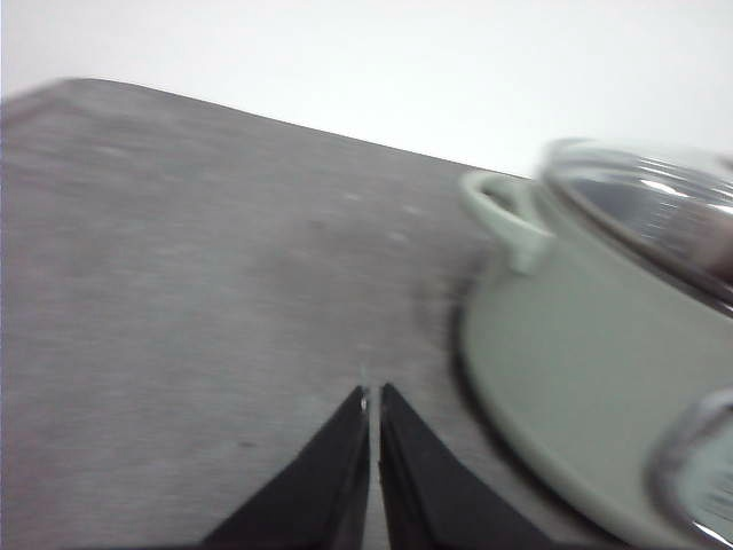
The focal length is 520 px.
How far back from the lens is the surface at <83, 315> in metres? 0.31 m.
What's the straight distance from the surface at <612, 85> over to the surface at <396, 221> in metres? 0.40 m.
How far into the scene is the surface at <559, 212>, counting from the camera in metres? 0.25 m.
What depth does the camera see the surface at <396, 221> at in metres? 0.52 m.
